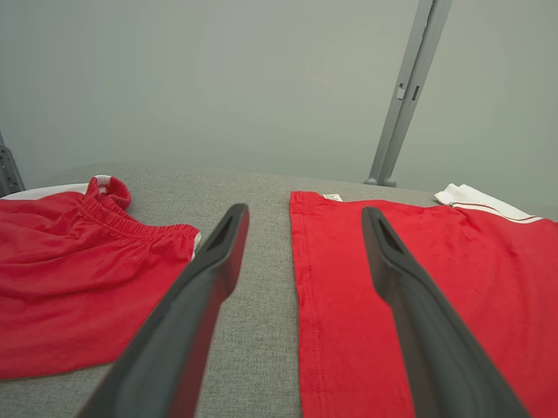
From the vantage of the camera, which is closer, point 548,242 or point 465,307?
point 465,307

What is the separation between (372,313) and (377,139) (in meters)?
0.571

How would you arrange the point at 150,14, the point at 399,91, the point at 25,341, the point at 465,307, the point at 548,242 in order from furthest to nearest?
the point at 399,91 → the point at 150,14 → the point at 548,242 → the point at 465,307 → the point at 25,341

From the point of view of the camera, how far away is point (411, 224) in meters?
0.338

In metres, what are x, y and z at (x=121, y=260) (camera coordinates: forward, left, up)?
(0.234, 0.126, -0.042)

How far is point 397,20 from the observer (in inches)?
21.53

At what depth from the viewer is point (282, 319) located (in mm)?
221

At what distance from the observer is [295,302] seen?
23.4cm

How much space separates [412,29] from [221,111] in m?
0.437

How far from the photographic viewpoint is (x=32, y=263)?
218mm

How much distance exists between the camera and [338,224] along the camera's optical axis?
325mm

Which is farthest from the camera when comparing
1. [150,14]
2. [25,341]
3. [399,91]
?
[399,91]

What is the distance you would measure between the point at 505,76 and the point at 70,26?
888 mm

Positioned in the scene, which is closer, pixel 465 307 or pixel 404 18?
pixel 465 307

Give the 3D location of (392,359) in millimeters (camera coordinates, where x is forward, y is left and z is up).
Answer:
(199, -81, -108)

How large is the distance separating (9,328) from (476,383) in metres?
0.250

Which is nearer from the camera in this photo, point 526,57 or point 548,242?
point 548,242

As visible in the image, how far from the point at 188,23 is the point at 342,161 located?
45.2cm

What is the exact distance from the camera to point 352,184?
0.447 m

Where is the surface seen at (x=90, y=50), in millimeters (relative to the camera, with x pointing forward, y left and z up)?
(512, 342, 289)

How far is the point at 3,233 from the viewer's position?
9.40 inches

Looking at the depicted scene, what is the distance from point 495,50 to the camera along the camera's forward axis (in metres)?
0.562

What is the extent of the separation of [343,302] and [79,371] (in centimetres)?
18.6
